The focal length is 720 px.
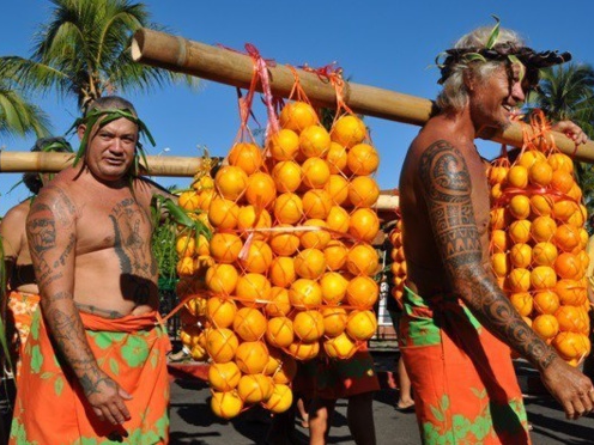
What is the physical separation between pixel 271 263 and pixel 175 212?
0.66 m

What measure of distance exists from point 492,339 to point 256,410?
14.1ft

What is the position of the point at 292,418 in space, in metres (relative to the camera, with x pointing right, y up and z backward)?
(-0.03, -1.35, -4.95)

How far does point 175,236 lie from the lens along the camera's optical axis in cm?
347

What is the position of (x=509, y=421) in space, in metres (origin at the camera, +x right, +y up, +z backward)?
(0.81, -0.76, -2.71)

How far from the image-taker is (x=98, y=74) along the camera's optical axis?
564 inches

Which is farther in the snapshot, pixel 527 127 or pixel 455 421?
pixel 527 127

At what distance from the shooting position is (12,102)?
15.8 meters

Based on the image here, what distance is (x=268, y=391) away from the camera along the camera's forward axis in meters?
2.91

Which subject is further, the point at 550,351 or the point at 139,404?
the point at 139,404

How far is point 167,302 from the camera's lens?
12.3 metres

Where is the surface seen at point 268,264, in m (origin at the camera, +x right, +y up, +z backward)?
(-0.11, -0.17, -2.91)

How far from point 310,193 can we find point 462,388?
0.97m

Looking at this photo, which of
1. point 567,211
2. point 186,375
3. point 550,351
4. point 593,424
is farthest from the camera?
point 186,375

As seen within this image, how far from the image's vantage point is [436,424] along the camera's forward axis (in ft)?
8.95

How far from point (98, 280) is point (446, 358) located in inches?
58.4

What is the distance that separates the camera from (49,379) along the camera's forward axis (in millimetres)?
2964

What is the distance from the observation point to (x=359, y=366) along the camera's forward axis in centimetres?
423

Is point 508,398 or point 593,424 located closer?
point 508,398

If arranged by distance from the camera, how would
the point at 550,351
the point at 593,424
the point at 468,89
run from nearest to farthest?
the point at 550,351, the point at 468,89, the point at 593,424

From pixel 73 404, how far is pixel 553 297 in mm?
2239

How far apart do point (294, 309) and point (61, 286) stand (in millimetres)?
937

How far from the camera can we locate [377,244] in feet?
30.7
